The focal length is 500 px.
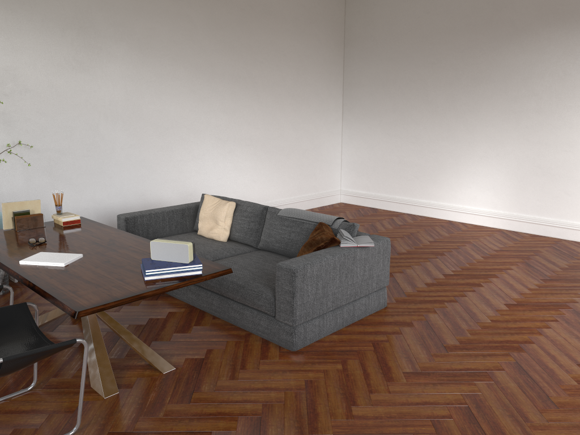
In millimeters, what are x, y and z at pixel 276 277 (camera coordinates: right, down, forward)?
(-98, 359, 3696)

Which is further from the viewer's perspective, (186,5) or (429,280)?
(186,5)

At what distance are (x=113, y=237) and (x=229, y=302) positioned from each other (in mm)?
1070

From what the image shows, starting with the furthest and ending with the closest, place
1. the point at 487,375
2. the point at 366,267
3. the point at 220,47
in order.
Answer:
the point at 220,47 > the point at 366,267 > the point at 487,375

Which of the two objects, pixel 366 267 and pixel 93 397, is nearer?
pixel 93 397

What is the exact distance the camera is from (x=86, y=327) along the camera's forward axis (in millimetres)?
3540

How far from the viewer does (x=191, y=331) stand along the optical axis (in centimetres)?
404

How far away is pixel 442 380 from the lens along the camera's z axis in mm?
3316

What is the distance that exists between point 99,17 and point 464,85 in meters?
5.11

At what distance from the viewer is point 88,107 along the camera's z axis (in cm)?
585

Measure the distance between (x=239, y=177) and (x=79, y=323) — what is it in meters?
3.94

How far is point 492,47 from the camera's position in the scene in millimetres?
7134

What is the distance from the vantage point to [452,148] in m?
7.81

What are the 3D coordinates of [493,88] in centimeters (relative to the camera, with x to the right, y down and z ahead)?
(292, -201, 722)

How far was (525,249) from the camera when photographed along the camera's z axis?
20.9 feet

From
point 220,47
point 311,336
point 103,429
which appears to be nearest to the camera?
point 103,429

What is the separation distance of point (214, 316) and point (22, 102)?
126 inches

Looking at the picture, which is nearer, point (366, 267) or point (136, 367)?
point (136, 367)

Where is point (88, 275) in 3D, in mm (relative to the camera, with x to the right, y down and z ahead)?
(-1235, 289, 3081)

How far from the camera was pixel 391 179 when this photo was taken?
8675 mm

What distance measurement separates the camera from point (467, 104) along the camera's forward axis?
7.53 m

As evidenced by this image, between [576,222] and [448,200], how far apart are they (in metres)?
1.86

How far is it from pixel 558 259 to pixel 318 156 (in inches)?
169
